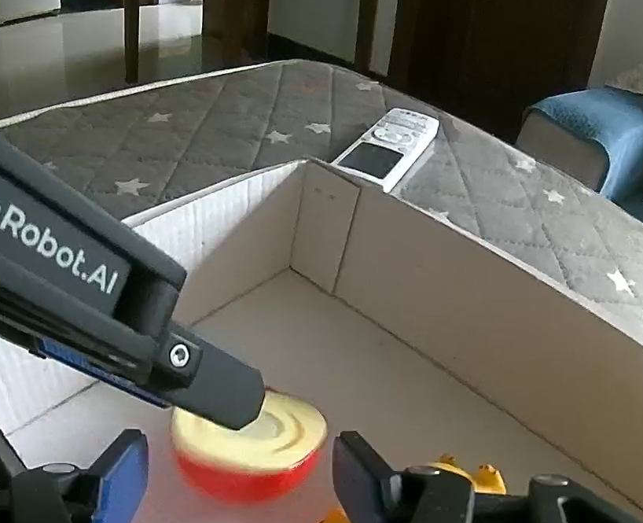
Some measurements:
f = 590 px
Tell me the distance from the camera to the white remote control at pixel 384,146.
47.8 cm
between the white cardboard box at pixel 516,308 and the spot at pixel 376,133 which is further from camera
the spot at pixel 376,133
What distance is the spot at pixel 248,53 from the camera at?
293.5 cm
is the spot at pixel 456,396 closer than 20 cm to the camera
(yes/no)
no
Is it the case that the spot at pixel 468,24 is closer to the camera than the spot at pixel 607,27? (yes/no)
no
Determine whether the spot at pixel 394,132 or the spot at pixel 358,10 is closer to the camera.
the spot at pixel 394,132
